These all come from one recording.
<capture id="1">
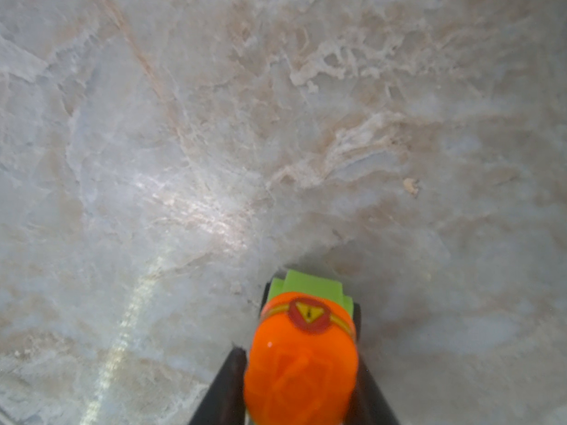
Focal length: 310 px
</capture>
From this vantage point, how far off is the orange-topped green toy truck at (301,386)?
7.7 cm
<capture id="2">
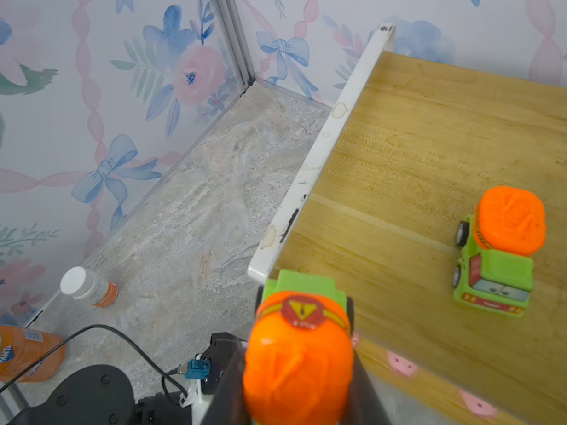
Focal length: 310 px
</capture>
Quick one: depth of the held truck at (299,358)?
7.3 cm
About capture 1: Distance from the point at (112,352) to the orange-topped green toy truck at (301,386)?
8.1 cm
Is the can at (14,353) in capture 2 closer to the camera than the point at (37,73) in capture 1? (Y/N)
N
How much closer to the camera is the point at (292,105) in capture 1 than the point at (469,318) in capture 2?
6.1 cm
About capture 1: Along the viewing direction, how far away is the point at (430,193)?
9.2 cm
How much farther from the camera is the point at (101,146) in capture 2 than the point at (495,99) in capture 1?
49.7 cm
